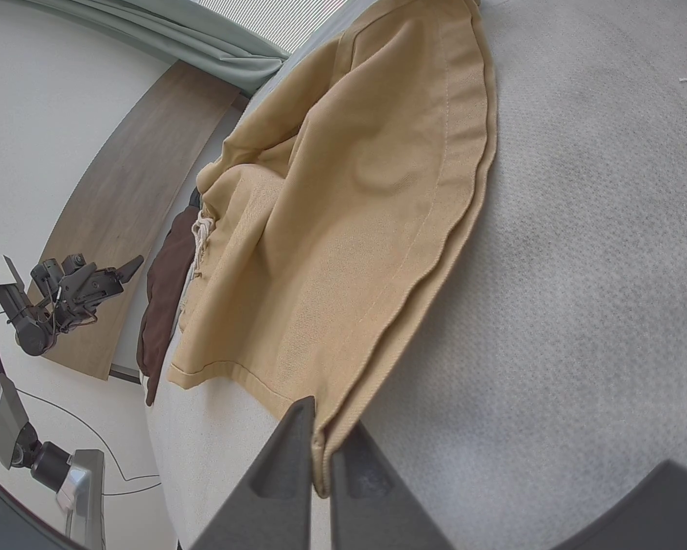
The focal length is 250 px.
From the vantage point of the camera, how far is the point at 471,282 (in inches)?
2.97

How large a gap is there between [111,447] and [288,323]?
1.183 metres

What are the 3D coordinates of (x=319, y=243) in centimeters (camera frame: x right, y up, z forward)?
(-1.3, 1.7, 13.6)

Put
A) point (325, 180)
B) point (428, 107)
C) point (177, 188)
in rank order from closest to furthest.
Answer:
point (428, 107) → point (325, 180) → point (177, 188)

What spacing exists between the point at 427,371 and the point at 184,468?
0.264 meters

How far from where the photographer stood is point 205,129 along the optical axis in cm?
97.9

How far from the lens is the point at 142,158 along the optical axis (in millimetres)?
788

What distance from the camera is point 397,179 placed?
0.358 ft

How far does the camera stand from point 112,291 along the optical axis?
308 mm

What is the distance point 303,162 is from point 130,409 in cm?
115.1

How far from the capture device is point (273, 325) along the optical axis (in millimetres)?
140

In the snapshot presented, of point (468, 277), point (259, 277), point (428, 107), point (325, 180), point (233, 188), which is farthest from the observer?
point (233, 188)

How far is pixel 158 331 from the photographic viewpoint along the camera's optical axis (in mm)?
394

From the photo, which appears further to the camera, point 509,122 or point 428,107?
point 428,107

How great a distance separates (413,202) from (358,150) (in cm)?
4.3

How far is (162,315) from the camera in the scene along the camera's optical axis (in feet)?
1.316

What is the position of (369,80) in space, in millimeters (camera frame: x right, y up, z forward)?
(15, 94, 104)

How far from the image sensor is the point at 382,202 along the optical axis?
114 millimetres

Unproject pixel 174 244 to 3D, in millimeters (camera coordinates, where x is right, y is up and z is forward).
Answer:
(-362, 65, 470)

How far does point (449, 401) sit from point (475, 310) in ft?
0.091

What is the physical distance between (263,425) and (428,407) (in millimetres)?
94

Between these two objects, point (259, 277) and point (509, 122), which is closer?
point (509, 122)

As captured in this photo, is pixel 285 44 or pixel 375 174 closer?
pixel 375 174
